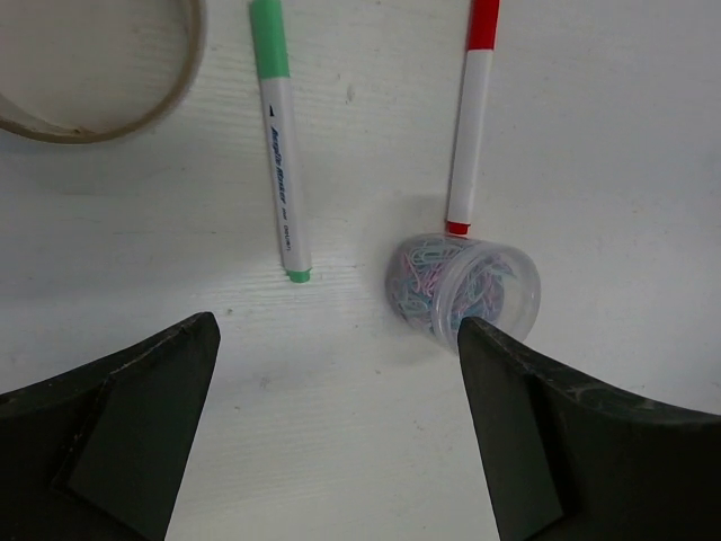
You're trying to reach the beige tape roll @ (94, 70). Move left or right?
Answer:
left
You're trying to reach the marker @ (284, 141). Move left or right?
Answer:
left
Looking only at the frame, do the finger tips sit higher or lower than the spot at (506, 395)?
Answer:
Higher
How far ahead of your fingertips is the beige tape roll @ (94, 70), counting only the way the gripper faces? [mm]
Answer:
85
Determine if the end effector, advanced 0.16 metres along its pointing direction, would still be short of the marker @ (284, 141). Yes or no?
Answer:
No
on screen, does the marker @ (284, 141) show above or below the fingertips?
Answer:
Above
